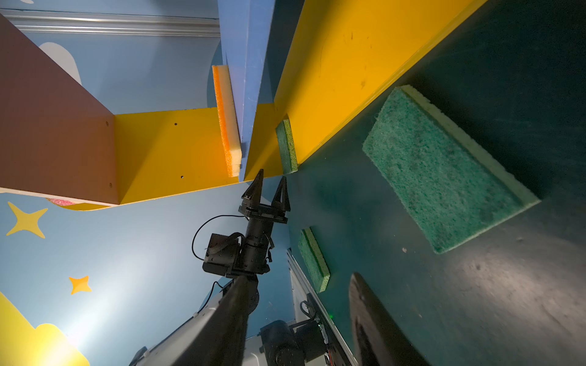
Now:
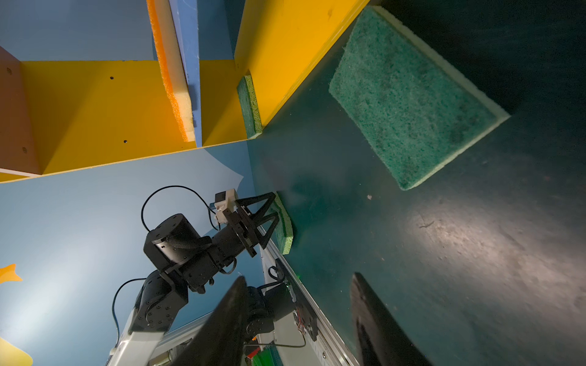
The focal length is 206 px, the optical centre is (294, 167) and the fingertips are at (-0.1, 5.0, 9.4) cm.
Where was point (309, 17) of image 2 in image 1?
[344, 83]
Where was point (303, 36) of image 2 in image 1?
[338, 97]
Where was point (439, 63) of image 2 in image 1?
[466, 145]
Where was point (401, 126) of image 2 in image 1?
[432, 194]
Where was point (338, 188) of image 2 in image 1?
[372, 236]
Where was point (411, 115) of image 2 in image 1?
[442, 187]
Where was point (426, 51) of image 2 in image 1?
[453, 132]
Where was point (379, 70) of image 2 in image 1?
[409, 142]
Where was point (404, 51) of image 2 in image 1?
[432, 131]
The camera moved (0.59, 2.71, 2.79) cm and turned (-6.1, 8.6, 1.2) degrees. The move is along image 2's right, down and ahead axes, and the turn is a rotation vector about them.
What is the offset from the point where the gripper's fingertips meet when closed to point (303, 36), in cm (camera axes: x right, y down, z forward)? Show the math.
In image 1: (338, 97)
Lens distortion: small, but non-square pixels can throw off triangulation
Depth by eye ≈ 24.3 cm
Right of the camera ≈ 1.0 cm
Down from the camera ≈ -14.4 cm
Offset = (right, down, depth) − fingertips = (1.0, -14.4, 24.3) − (-0.1, 5.0, 9.4) = (1.1, -19.4, 14.9) cm
Between the fingers? no
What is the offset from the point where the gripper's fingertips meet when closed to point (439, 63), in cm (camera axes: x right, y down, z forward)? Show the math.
In image 1: (466, 145)
Lens distortion: small, but non-square pixels can throw off triangulation
Depth by eye ≈ 12.4 cm
Right of the camera ≈ 8.7 cm
Down from the camera ≈ -5.8 cm
Offset = (right, down, depth) − fingertips = (8.7, -5.8, 12.4) − (-0.1, 5.0, 9.4) = (8.8, -10.8, 3.0) cm
Between the fingers? no
